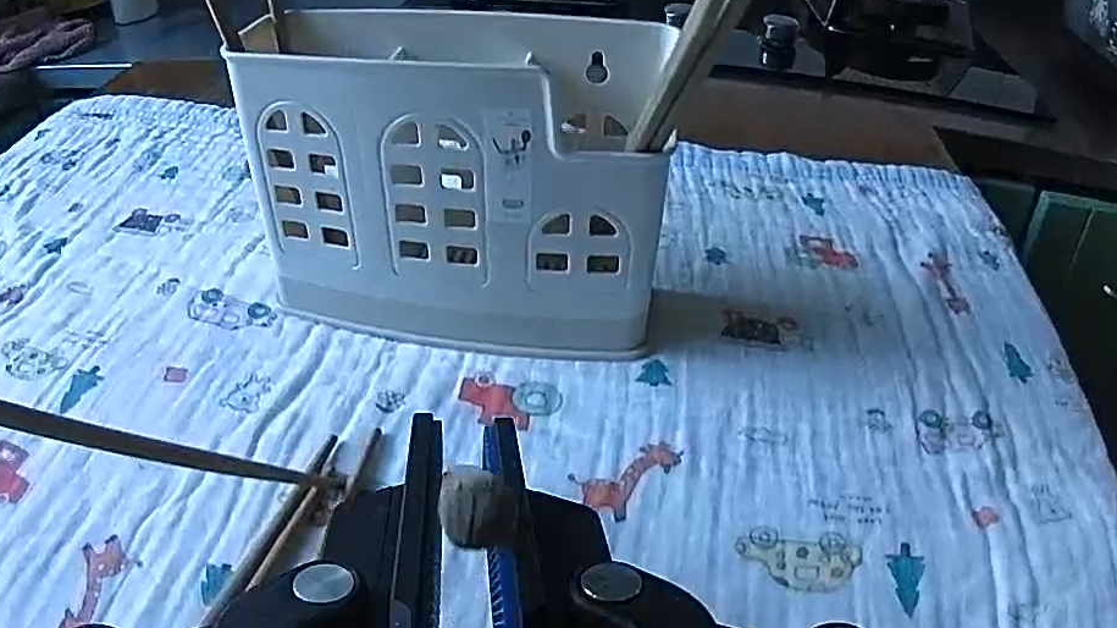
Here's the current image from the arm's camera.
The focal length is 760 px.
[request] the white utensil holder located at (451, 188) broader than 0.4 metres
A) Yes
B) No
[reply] B
